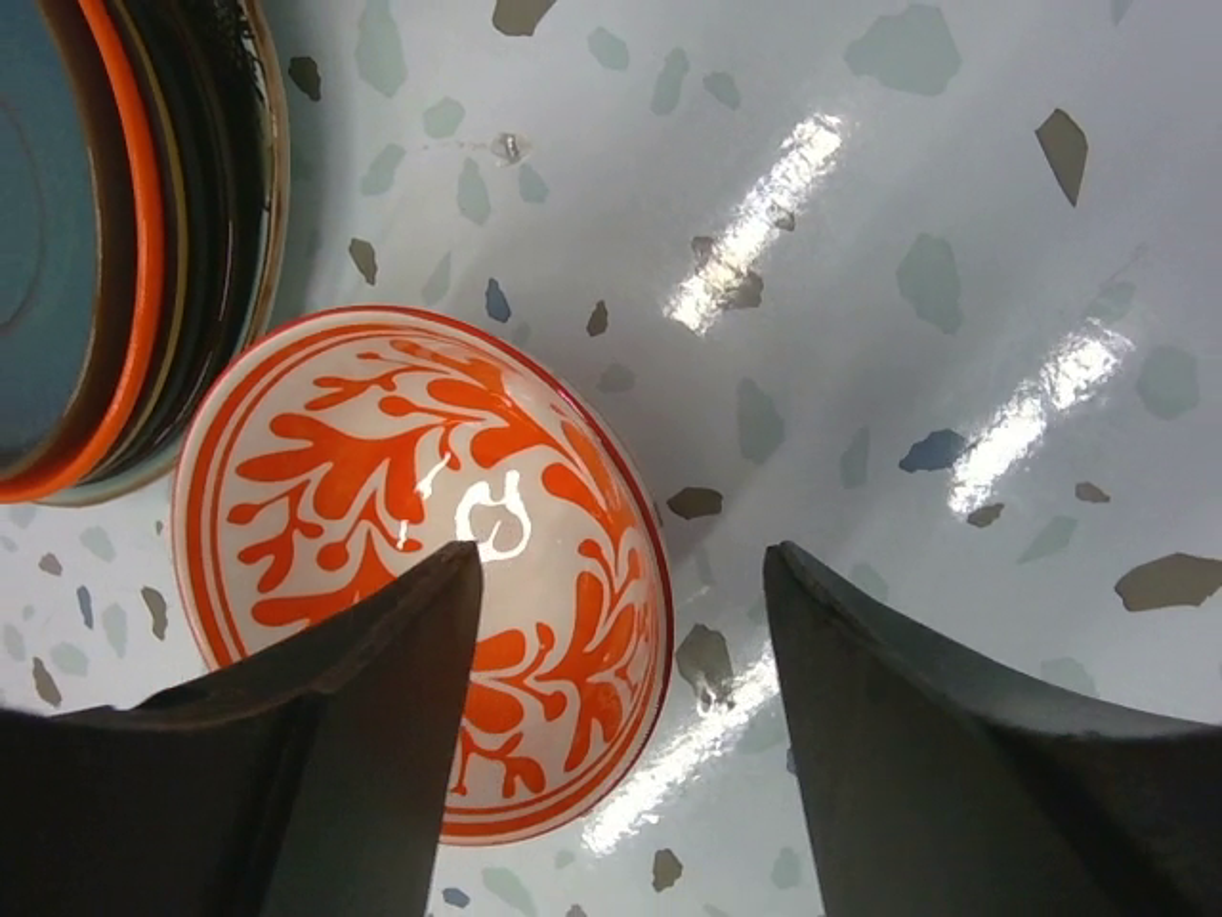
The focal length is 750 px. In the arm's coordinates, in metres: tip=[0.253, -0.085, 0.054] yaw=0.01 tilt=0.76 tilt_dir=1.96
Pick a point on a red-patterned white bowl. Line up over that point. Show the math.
Red-patterned white bowl: pixel (379, 434)
Where the gripper would land: (678, 510)
Offset right in the image ≈ -0.070 m
Offset up in the image ≈ 0.019 m
Image right, in the arm's axes = (cos(yaw), sin(yaw)) = (cos(0.01), sin(0.01)) = (1.000, 0.010)
Image up, in the arm's axes = (-sin(yaw), cos(yaw)) = (-0.010, 1.000)
Move = offset right · image right + offset up · image up = -0.070 · (1.000, 0.010) + 0.019 · (-0.010, 1.000) = (-0.070, 0.018) m
Target = tip + move = (0.253, -0.085) + (-0.070, 0.018) = (0.183, -0.067) m
Length of the move = √((-0.070)² + 0.018²) = 0.072 m
Lined up before moving (within 0.02 m)? 0.072 ≥ 0.02, so no
